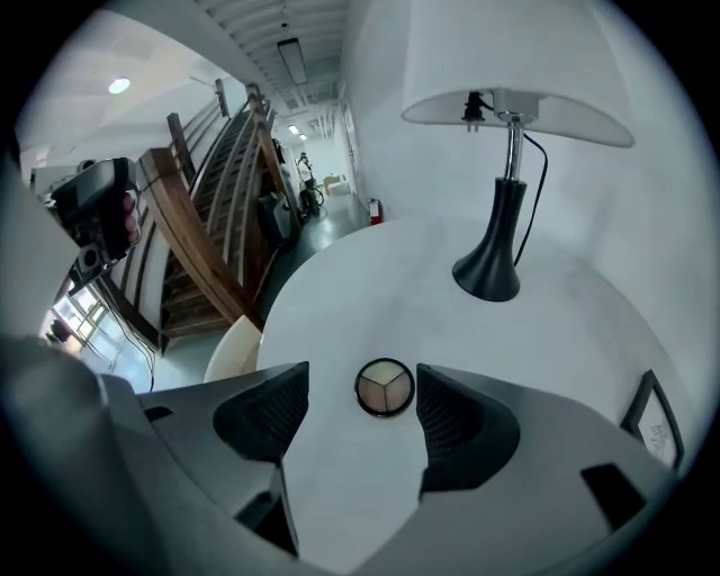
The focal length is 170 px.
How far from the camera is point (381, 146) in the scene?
1.199m

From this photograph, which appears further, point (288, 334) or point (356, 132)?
point (356, 132)

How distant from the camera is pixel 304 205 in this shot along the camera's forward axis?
331.7 centimetres

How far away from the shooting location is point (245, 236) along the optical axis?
1.369m

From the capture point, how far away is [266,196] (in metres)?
1.781

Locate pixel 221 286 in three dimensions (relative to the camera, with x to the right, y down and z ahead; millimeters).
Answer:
(-767, 15, 789)

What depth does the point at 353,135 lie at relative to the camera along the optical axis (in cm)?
216.3

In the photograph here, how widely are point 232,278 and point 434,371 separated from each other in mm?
1156

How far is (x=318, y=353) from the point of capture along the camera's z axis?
0.175 meters

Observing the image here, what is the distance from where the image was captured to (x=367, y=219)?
8.097 feet

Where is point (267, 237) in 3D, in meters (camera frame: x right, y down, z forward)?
(-1.096, -0.545, 1.842)

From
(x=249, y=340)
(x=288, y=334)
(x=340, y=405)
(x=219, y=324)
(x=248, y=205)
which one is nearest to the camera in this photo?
(x=340, y=405)

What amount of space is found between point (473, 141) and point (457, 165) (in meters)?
0.121

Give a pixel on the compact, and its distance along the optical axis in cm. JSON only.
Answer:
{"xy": [384, 388], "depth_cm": 13.6}

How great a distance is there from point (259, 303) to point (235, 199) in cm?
93.1

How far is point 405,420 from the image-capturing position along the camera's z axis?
0.113m

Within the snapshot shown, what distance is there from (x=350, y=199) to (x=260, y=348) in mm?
3986

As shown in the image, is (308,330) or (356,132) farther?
(356,132)
